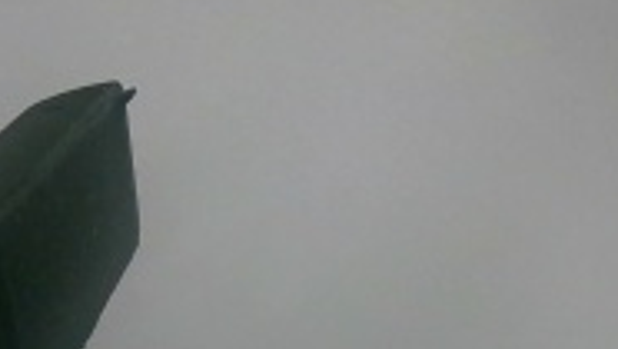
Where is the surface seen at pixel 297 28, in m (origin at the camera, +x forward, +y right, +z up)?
(0.307, -0.005, 0.063)

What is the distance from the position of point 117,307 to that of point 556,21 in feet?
0.762

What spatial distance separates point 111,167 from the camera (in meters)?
0.098

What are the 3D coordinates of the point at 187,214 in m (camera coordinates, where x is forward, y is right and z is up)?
(0.231, -0.038, -0.012)

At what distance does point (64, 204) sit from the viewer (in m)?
0.085

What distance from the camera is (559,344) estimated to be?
0.204 m

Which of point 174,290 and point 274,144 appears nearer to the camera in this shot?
point 174,290

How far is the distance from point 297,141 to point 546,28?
13.9 cm

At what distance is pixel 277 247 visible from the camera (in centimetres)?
22.4

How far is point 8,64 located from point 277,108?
4.08 inches

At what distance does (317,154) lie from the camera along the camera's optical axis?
25.3 centimetres

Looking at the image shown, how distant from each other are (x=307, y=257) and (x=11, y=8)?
17.6 centimetres

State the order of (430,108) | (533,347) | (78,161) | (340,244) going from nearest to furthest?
(78,161) → (533,347) → (340,244) → (430,108)

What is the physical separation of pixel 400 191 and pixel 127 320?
97mm

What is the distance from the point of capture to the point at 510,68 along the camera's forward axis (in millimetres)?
298

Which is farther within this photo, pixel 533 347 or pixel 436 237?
pixel 436 237

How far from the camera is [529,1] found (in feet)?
1.103

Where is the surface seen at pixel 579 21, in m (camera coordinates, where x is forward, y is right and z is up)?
(0.326, 0.126, 0.071)

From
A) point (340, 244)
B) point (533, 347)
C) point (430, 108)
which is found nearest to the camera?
point (533, 347)

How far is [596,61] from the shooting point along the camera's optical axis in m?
0.304

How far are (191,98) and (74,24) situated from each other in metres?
0.068

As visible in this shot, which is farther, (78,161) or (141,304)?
(141,304)

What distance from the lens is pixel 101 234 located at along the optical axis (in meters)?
0.096
